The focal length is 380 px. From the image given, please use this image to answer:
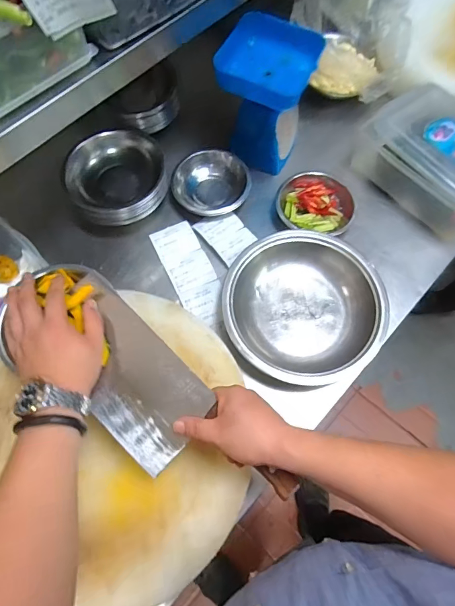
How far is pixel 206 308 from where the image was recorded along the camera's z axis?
2.178ft

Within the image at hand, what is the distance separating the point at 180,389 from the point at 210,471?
11.7 cm

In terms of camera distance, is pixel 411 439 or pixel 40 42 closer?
pixel 40 42

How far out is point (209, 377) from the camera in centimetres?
54.2

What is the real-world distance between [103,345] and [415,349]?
121.7cm

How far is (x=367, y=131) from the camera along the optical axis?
0.707 metres

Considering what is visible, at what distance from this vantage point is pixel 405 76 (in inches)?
30.74

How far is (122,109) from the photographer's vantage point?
29.65 inches

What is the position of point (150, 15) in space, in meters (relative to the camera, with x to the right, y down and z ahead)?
(-0.100, -0.372, 0.498)

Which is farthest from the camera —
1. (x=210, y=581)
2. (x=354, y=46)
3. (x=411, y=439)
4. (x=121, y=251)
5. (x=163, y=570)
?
(x=411, y=439)

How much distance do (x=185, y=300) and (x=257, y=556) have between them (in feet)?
3.179

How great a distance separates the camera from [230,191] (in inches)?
30.19

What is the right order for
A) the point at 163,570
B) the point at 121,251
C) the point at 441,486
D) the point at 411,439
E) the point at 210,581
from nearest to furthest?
the point at 441,486 → the point at 163,570 → the point at 121,251 → the point at 210,581 → the point at 411,439

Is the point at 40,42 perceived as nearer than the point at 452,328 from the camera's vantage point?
Yes

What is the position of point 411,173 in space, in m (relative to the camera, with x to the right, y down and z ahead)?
(0.323, -0.227, 0.677)

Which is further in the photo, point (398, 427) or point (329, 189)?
point (398, 427)

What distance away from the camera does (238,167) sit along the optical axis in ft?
2.409

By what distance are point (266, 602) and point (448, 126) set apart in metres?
0.774

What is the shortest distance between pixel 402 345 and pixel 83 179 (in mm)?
1162

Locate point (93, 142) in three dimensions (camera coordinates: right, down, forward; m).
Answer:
(-0.243, -0.291, 0.698)

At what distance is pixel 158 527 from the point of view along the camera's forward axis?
0.465 m

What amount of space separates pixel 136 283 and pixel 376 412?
3.331 ft

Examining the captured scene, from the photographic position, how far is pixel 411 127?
687 mm
